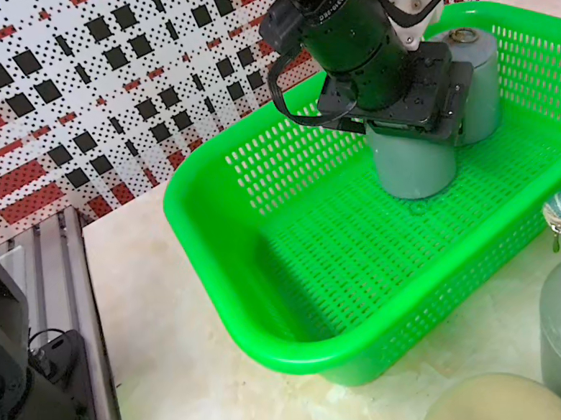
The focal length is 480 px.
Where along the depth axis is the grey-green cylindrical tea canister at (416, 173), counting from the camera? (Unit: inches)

16.7 inches

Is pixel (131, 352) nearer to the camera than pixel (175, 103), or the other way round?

pixel (131, 352)

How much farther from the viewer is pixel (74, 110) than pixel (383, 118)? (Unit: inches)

8.8 inches

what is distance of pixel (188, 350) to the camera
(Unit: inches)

17.0 inches

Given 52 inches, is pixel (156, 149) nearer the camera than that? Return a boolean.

true

